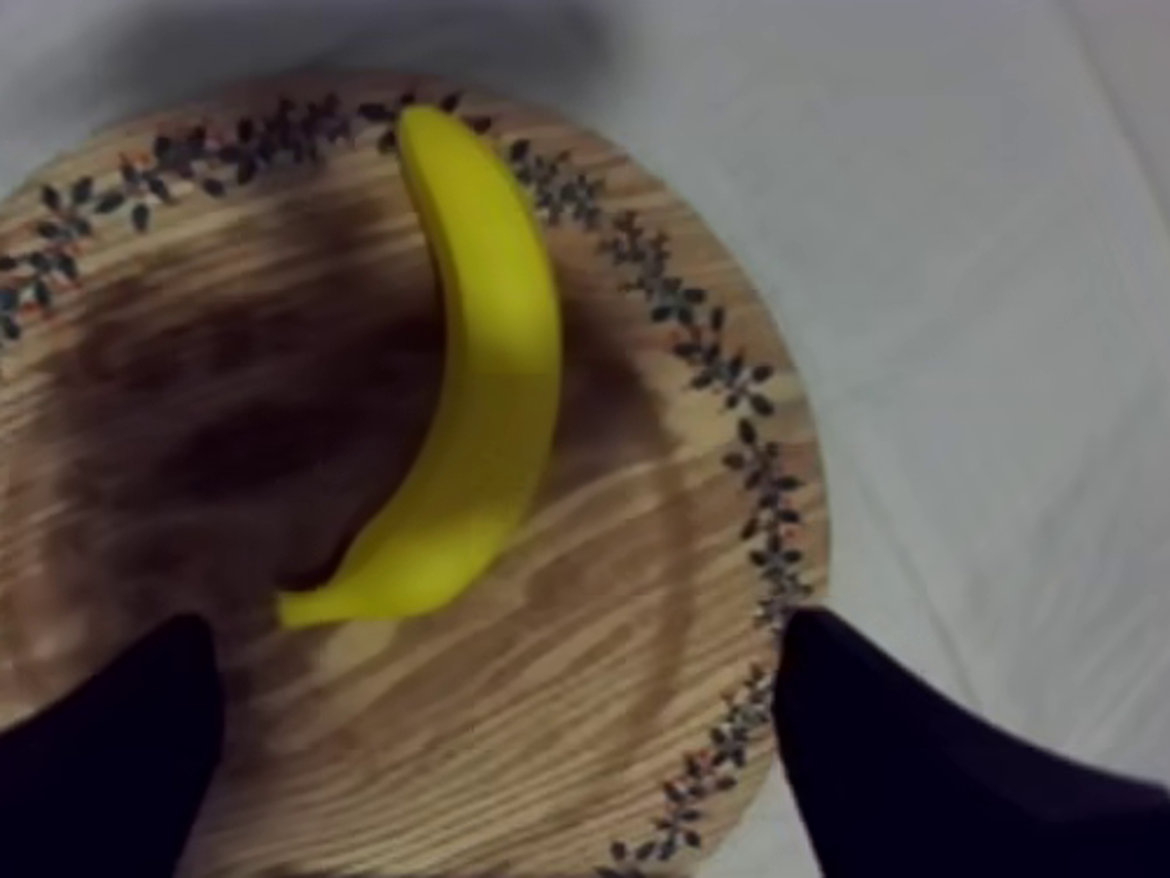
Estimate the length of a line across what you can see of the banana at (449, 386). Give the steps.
Actual size ≈ 12.5 cm
Edges: (391, 619), (505, 164)
Size in the image = sqrt((505 - 391)^2 + (619 - 164)^2) = 469 px
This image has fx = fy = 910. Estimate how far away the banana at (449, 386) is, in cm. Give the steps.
Depth = focal length * actual size / size in the image = 910 * 12.5 / 469 = 24.3 cm
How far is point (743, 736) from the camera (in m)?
0.286
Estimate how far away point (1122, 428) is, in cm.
32.9
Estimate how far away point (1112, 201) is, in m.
0.316
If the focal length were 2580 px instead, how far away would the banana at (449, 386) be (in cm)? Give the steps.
Depth = focal length * actual size / size in the image = 2580 * 12.5 / 469 = 68.8 cm
